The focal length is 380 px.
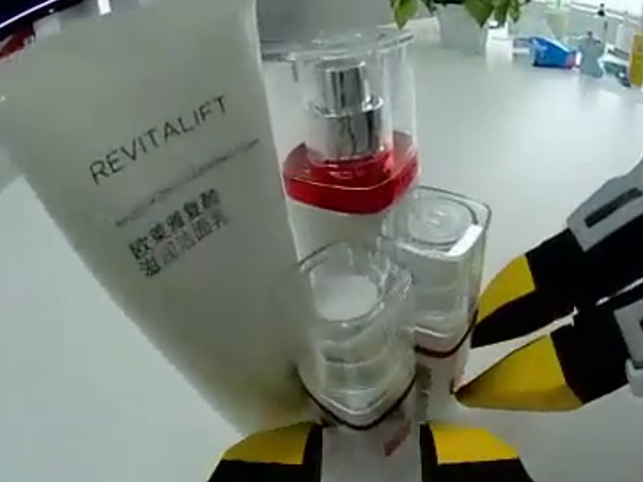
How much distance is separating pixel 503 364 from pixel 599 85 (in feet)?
2.555

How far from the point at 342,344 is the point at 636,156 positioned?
48.0 cm

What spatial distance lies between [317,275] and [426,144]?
34.9 cm

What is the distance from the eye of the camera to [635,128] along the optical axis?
0.403 m

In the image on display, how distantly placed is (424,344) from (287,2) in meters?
3.178

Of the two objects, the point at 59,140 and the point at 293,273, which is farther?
the point at 293,273

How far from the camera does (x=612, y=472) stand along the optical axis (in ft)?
0.377

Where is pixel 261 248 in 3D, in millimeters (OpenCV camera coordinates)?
(-15, 2, 91)

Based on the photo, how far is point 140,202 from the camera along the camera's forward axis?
0.217 ft

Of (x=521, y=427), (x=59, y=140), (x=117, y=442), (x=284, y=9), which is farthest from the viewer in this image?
(x=284, y=9)

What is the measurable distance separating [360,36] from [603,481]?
217 millimetres

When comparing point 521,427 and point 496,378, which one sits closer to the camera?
point 496,378

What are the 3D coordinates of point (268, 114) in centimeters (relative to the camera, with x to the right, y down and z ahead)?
(-1.3, -3.0, 8.6)

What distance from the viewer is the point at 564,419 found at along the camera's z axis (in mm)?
147

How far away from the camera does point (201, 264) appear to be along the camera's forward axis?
79 mm

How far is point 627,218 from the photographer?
0.101m

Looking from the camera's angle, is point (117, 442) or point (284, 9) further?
point (284, 9)

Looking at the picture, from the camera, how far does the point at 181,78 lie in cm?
6.5

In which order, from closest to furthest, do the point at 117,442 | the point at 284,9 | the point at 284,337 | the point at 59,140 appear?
the point at 59,140
the point at 284,337
the point at 117,442
the point at 284,9

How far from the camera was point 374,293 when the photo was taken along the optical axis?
8.4 cm

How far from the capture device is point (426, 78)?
623 mm

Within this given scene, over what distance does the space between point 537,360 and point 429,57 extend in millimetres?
837

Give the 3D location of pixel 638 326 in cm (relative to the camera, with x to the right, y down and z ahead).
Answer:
(9.3, 2.5, 7.9)
